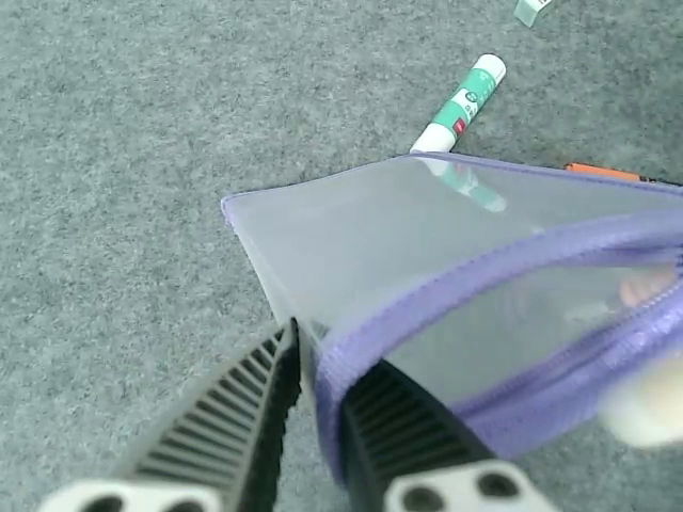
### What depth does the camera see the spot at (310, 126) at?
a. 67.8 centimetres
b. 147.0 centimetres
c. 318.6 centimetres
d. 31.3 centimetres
d

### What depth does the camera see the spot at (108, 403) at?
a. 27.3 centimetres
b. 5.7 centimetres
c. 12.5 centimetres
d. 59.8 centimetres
a

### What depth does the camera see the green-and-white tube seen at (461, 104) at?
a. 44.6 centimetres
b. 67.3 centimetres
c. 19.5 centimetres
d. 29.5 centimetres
d

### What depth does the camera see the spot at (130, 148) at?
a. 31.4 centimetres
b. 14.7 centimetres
a

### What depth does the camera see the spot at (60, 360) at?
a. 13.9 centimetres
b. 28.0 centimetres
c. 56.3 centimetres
b

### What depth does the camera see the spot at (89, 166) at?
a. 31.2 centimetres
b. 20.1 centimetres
a

